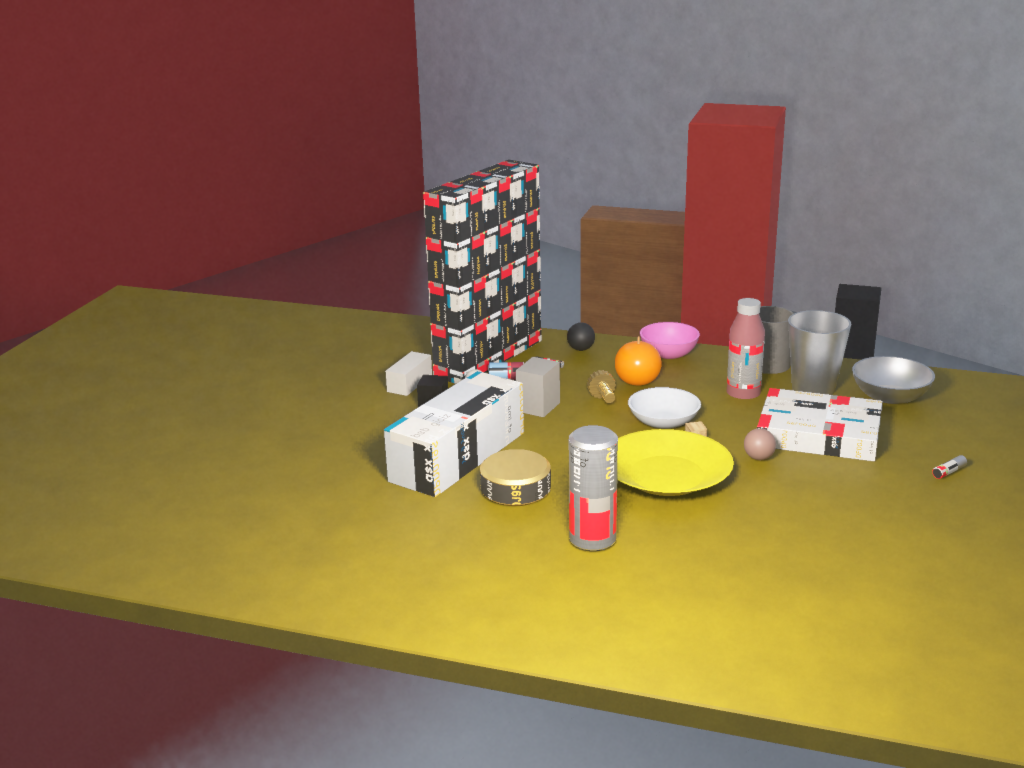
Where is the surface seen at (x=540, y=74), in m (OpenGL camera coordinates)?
(0.113, 1.233, -4.914)

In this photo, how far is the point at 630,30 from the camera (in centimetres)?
453.8

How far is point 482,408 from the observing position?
5.020 feet

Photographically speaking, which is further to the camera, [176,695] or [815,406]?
[176,695]

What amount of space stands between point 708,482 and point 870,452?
22.0 centimetres

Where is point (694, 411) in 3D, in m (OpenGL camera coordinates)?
(0.239, -0.036, -1.614)

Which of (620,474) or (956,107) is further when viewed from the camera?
(956,107)

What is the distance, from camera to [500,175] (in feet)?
5.70

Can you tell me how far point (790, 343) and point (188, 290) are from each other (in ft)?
11.48

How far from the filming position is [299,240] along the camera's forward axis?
204.36 inches

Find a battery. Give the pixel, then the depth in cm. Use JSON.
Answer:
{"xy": [505, 369], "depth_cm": 176.2}

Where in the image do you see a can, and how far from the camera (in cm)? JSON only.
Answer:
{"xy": [515, 477], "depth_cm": 145.1}

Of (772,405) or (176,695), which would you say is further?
(176,695)

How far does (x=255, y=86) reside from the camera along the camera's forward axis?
481.9 centimetres

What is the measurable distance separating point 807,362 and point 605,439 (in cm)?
47.5

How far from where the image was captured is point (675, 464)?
60.40 inches

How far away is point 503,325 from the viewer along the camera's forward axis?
1.81 m

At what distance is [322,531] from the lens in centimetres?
141.9

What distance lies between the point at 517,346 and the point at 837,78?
2590 millimetres
